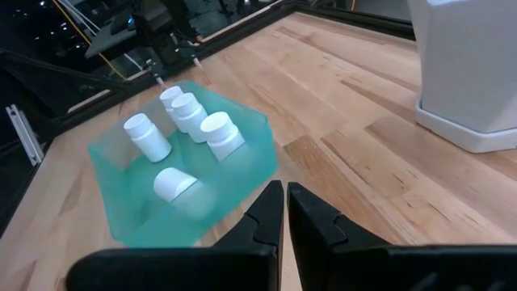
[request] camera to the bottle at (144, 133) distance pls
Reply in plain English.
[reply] I'd say 15.0 in.
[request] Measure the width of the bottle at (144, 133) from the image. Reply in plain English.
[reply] About 1.5 in across.
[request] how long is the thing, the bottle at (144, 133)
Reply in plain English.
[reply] I make the bottle at (144, 133) about 3.0 in.
